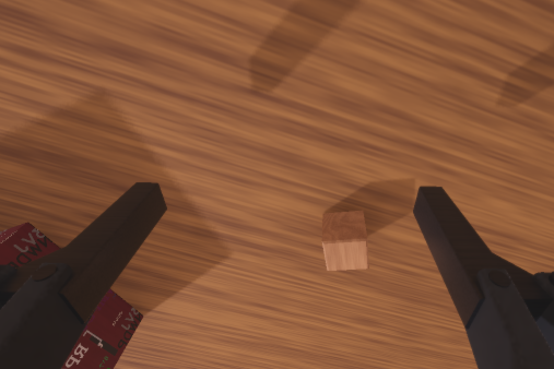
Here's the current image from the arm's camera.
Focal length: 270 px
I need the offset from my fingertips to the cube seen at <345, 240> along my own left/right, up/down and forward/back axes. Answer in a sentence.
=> You'd move 2.5 centimetres to the right, 3.5 centimetres down and 1.2 centimetres forward.
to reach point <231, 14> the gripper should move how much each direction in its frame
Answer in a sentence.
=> Point <231, 14> is 2.2 centimetres to the left, 6.1 centimetres up and 3.4 centimetres forward.
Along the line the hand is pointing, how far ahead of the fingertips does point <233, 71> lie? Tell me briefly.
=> Around 3.5 centimetres forward.
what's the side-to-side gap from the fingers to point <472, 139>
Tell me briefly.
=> 8.3 centimetres to the right, roughly.
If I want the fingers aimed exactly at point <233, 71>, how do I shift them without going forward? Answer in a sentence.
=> Adjust 2.5 centimetres to the left and 4.0 centimetres up.
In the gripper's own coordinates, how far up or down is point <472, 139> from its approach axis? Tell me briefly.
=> A correction of 1.1 centimetres up.
